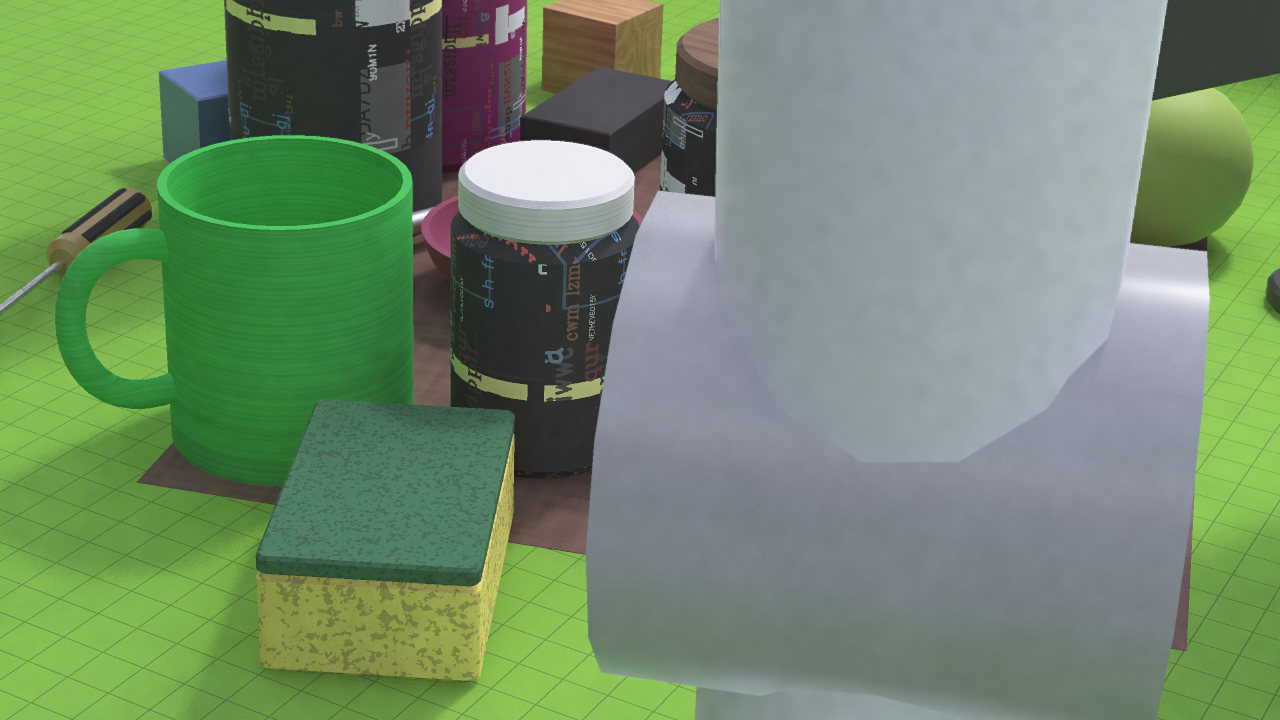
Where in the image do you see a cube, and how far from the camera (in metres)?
(600, 39), 1.086 metres

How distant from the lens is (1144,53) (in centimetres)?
35.2

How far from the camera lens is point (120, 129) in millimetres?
1047

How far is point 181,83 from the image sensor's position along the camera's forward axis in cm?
98.3

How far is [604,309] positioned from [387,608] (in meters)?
0.14

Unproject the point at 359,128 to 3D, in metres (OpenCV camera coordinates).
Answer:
(-0.112, -0.092, 0.911)

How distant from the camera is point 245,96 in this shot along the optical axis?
91.8 cm

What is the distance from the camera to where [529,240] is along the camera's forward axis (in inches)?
28.63

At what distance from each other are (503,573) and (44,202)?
1.159 ft

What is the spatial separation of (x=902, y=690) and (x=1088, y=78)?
0.12 metres

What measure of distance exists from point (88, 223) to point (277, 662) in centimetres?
30.5

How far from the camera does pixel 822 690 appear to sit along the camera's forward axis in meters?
0.41

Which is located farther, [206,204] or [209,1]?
[209,1]

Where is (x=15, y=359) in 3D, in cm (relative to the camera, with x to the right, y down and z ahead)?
(-22.8, 0.0, 83.4)

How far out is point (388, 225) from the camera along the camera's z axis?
739mm

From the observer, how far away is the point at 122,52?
1142 mm

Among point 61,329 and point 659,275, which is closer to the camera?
point 659,275

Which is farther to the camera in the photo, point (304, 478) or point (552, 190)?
point (552, 190)

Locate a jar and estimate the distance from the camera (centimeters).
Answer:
[539, 293], 73.2 centimeters
